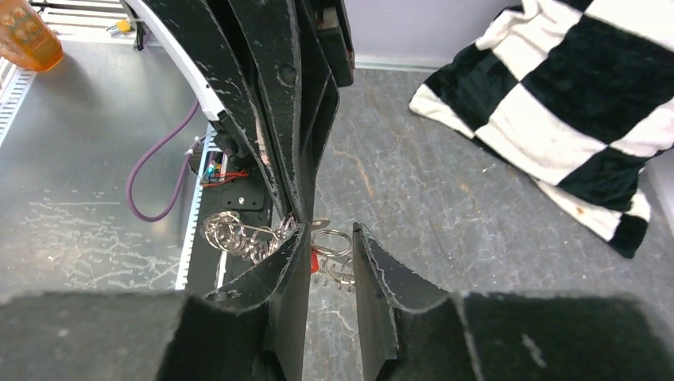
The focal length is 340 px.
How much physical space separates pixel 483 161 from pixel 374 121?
8.44 inches

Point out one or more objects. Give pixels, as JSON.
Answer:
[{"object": "red tag", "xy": [315, 260]}]

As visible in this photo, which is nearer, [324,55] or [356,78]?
[324,55]

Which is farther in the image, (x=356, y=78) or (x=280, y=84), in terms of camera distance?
(x=356, y=78)

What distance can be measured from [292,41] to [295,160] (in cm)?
5.3

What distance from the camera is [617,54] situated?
44.8cm

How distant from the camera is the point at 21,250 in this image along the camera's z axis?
50.8 cm

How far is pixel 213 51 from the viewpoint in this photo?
129mm

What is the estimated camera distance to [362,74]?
2.301 feet

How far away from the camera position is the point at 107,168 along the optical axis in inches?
22.59

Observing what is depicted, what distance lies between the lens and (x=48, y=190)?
21.63 inches

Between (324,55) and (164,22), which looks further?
(324,55)

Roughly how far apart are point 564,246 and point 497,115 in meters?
0.249

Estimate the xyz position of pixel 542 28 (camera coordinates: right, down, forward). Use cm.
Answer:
(31.0, -24.5, 51.0)

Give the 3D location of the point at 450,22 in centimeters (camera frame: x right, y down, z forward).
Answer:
(23.4, -34.5, 69.6)

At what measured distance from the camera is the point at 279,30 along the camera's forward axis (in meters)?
0.122

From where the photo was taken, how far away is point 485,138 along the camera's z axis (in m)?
0.624

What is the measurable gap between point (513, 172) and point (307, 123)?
1.872 feet
